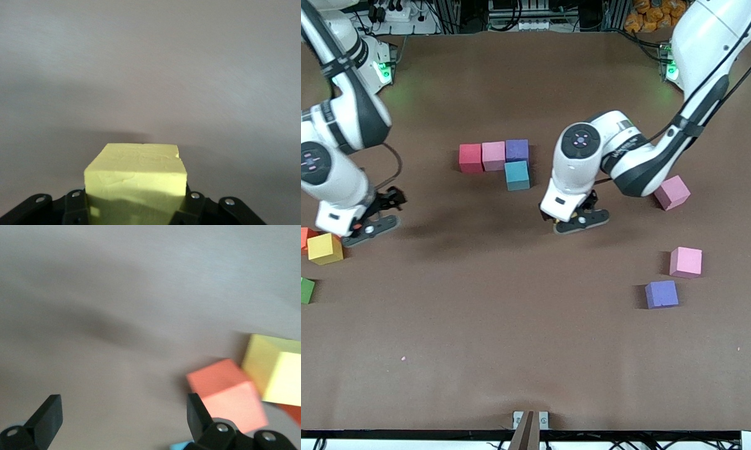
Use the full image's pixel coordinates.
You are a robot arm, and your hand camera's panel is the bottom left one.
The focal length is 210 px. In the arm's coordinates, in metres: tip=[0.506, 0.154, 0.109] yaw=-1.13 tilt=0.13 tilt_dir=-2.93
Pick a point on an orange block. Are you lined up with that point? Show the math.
Orange block: at (229, 394)
Spot straight below the gripper: (132, 344)
Error right in the picture: about 0.109 m
Error up in the picture: about -0.041 m
Picture right, in the arm's axes = (cos(yaw), sin(yaw)) = (cos(-1.13), sin(-1.13)) = (0.427, -0.904)
Picture up, in the arm's axes = (-sin(yaw), cos(yaw)) = (0.904, 0.427)
Move = error right * picture right + error up * picture up = 0.109 * (0.427, -0.904) + (-0.041) * (0.904, 0.427) = (0.009, -0.116) m
Goal = tip + move = (0.506, 0.154) + (0.009, -0.116) = (0.515, 0.038) m
Distance to move = sqrt(0.009^2 + (-0.116)^2) = 0.116 m
Lined up (within 0.02 m)? 0.116 >= 0.02, so no
